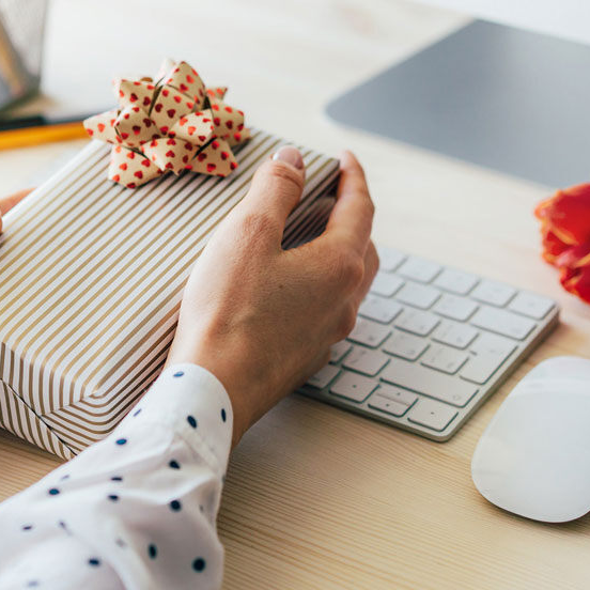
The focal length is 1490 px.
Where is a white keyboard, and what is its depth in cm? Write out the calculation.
Pixel: (430, 345)
Edges: (306, 394), (547, 298)
Apparent size = sqrt((547 - 306)^2 + (394 - 298)^2) = 259 px
Real size: about 13.1 cm
Depth = focal length * real size / apparent size = 1490 * 13.1 / 259 = 75.4 cm
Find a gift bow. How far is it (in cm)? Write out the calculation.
Pixel: (168, 126)
Edges: (89, 133), (243, 122)
Apparent size = sqrt((243 - 89)^2 + (133 - 122)^2) = 154 px
Real size: about 7.7 cm
Depth = focal length * real size / apparent size = 1490 * 7.7 / 154 = 74.5 cm
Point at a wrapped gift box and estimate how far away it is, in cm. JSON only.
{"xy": [90, 293], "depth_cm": 67.6}
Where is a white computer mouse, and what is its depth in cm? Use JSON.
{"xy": [563, 438], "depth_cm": 67.8}
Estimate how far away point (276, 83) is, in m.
1.009
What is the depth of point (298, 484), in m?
0.676
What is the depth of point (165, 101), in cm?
74.4
